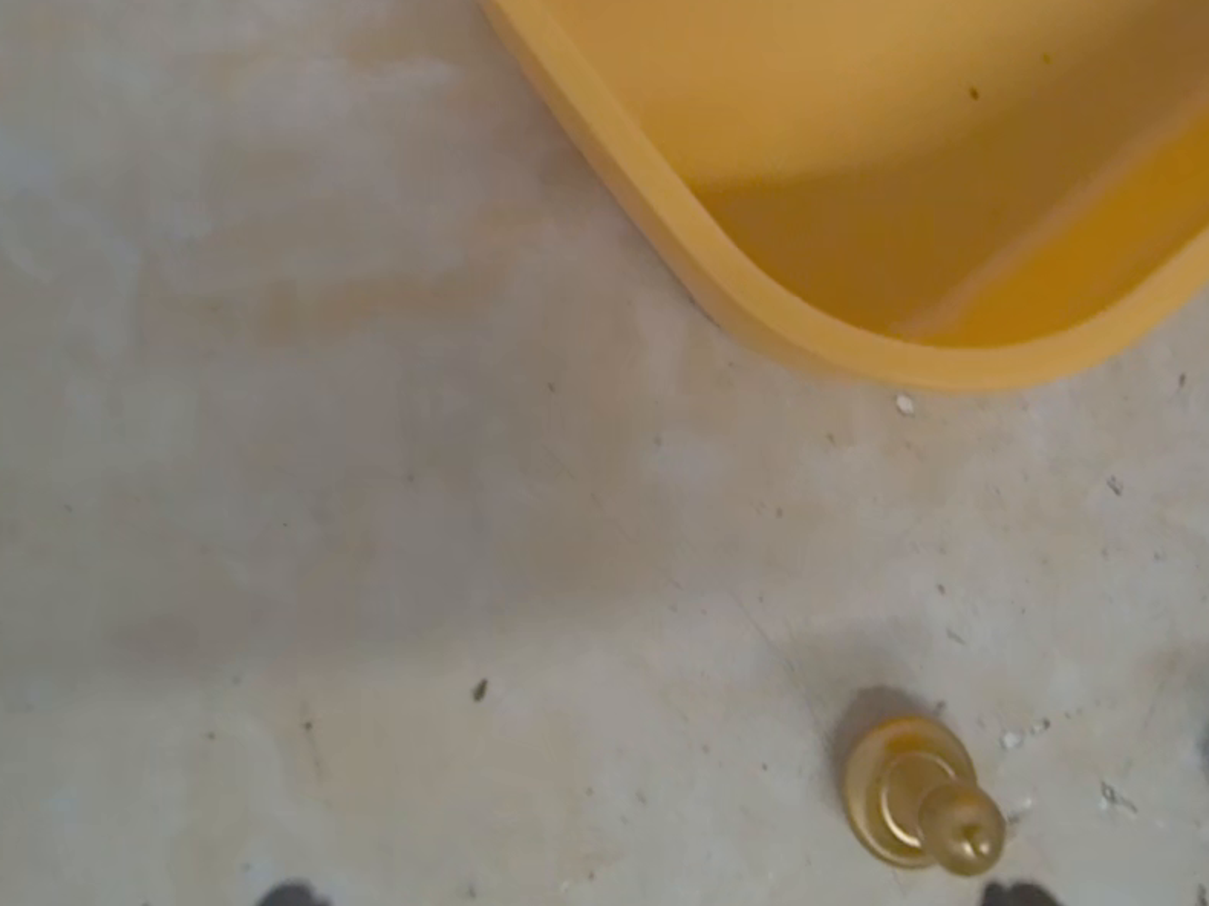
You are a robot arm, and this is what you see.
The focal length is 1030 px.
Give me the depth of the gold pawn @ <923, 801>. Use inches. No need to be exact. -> Roughly 7 inches
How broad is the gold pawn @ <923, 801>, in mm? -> Roughly 24 millimeters
